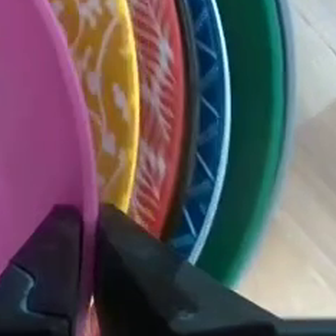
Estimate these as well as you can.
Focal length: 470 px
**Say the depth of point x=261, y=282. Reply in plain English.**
The depth is 0.188 m.

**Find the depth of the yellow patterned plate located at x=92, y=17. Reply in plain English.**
The depth is 0.109 m.

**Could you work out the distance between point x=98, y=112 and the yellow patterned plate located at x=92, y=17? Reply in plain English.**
Just about 0.023 m.

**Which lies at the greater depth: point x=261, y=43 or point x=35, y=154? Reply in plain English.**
Looks like point x=261, y=43.

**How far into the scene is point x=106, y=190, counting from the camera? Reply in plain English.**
0.112 m or so.

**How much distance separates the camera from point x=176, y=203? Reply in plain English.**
About 0.128 m.

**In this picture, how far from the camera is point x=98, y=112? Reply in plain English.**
0.111 m.

